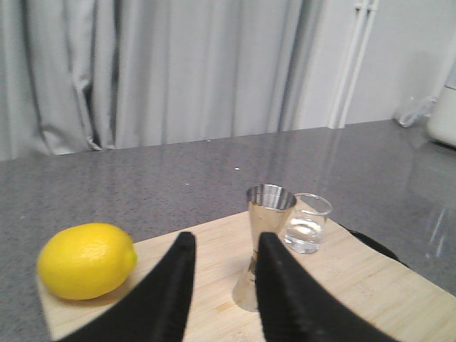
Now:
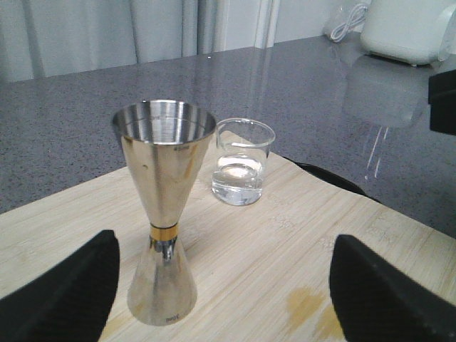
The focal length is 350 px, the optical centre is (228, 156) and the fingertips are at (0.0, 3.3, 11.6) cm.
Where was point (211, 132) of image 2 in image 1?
[294, 205]
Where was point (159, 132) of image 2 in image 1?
[266, 201]
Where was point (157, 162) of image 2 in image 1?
[266, 218]
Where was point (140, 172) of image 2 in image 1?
[255, 221]
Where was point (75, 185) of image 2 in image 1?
[197, 224]
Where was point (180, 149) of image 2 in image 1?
[278, 212]
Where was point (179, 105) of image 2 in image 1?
[278, 188]
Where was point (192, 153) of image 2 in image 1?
[282, 215]
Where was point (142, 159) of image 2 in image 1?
[259, 214]
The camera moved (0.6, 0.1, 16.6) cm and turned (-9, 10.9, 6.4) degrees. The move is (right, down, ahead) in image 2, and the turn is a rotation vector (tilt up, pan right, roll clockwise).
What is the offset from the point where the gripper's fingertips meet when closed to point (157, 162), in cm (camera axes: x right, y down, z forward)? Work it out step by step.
Match in image 1: (266, 218)
Lens distortion: small
Without the rotation = (266, 218) rotated by (9, -10.9, -6.4) degrees = (203, 161)
Disparity in x = 203 - 157 = 46 px
Pixels from centre = 203 - 228 = -25 px
Depth = (focal length * move right - pixels from centre * move ahead) / disparity = (350 * 0.6 - (-25) * 16.6) / 46 = (210 - (-415)) / 46 = 625 / 46 = 13.6 cm
Right of the camera = (x - centre x) * depth / focal length = (157 - 228) * 13.6 / 350 = -2.8 cm
Down from the camera = (y - centre y) * depth / focal length = (162 - 156) * 13.6 / 350 = 0.2 cm
Offset = (right, down, depth) - fingertips = (-2.8, 0.2, 13.6) - (0.0, 3.3, 11.6) = (-2.8, -3.1, 2.0) cm
Would closing now pinch that exact spot? no
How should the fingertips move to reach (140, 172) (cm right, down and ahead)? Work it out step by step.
Match in image 1: (255, 221)
Lens distortion: small
Without the rotation = (255, 221) rotated by (9, -10.9, -6.4) degrees = (192, 166)
Disparity in x = 192 - 140 = 52 px
Pixels from centre = 192 - 228 = -36 px
Depth = (focal length * move right - pixels from centre * move ahead) / disparity = (350 * 0.6 - (-36) * 16.6) / 52 = (210 - (-597.6)) / 52 = 807.6 / 52 = 15.5 cm
Right of the camera = (x - centre x) * depth / focal length = (140 - 228) * 15.5 / 350 = -3.9 cm
Down from the camera = (y - centre y) * depth / focal length = (172 - 156) * 15.5 / 350 = 0.7 cm
Offset = (right, down, depth) - fingertips = (-3.9, 0.7, 15.5) - (0.0, 3.3, 11.6) = (-3.9, -2.6, 3.9) cm
Would closing now pinch that exact spot? no
